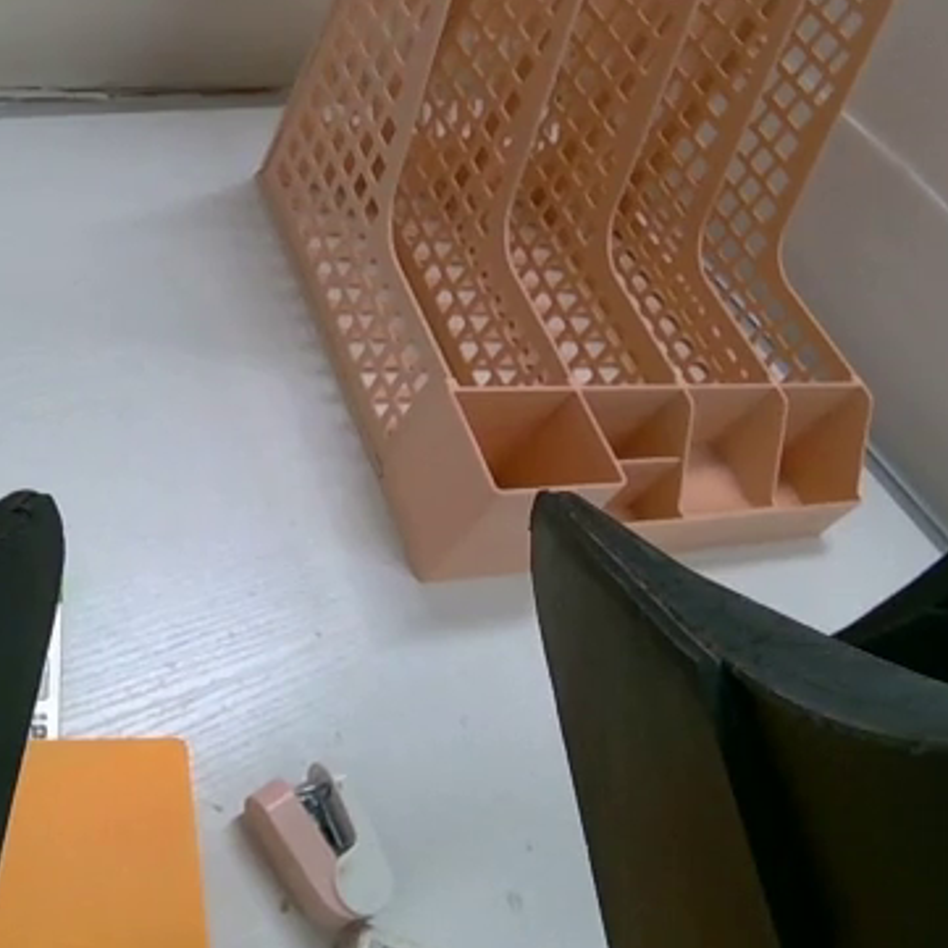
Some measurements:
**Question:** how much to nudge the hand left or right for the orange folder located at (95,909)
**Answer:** Just about 7.7 cm to the left.

